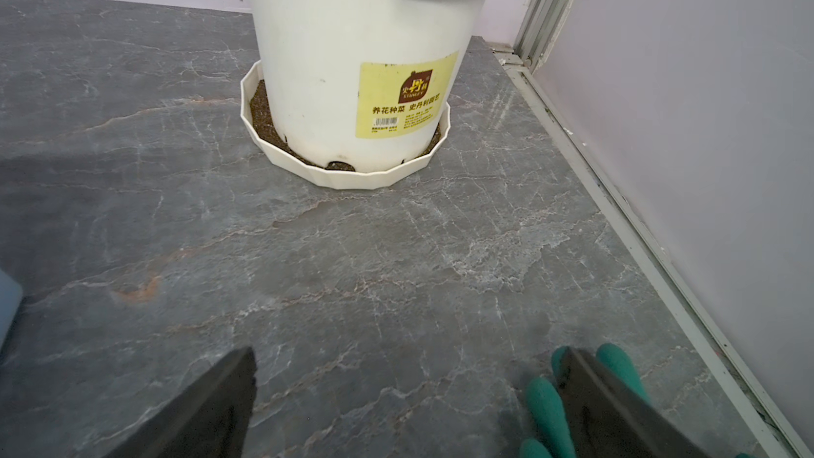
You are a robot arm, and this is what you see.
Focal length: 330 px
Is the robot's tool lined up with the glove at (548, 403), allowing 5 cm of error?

nope

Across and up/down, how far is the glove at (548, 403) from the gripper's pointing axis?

6.6 cm right, 6.2 cm down

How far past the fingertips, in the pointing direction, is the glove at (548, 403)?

~3.2 cm

